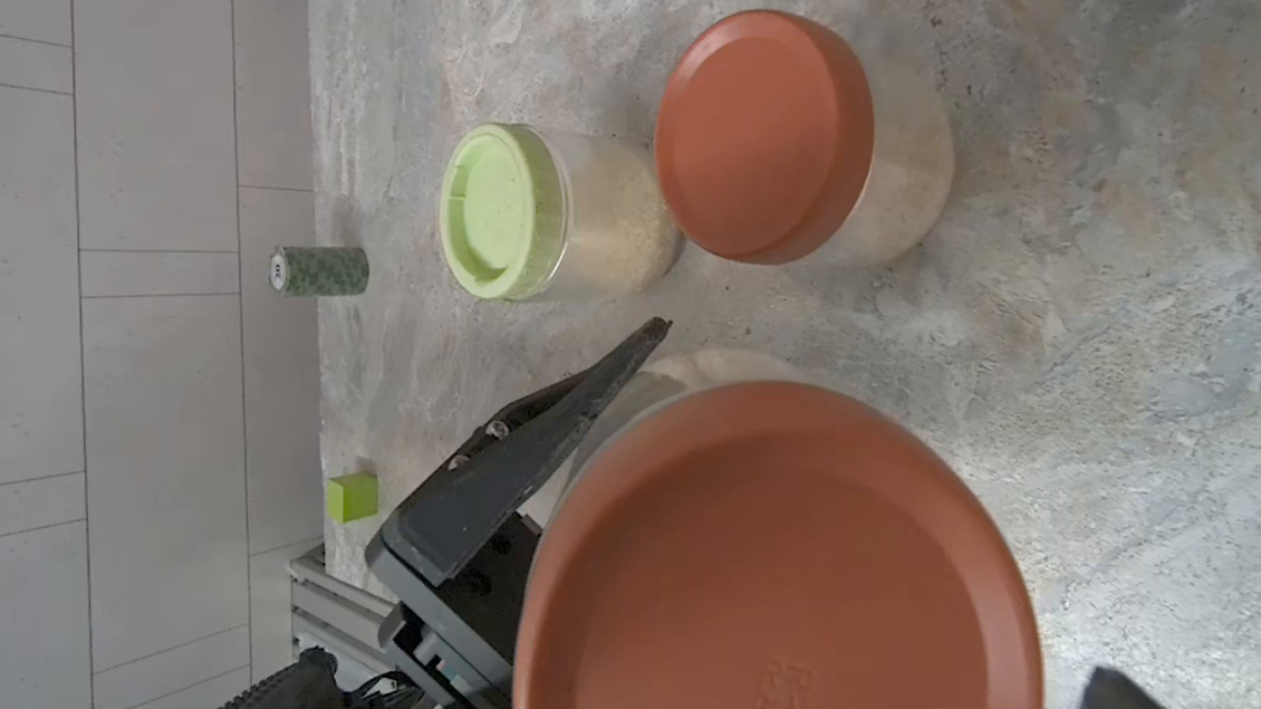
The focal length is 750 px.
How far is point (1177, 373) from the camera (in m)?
0.28
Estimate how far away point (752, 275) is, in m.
0.40
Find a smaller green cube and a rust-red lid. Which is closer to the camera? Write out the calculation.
Smaller green cube: pixel (354, 491), depth ≈ 64.5 cm
Rust-red lid: pixel (778, 659), depth ≈ 11.3 cm
Compare the depths: 11.3 < 64.5
Closer to the camera: rust-red lid
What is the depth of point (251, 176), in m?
0.74
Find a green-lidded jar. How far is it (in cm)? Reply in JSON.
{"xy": [555, 221], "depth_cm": 35.3}
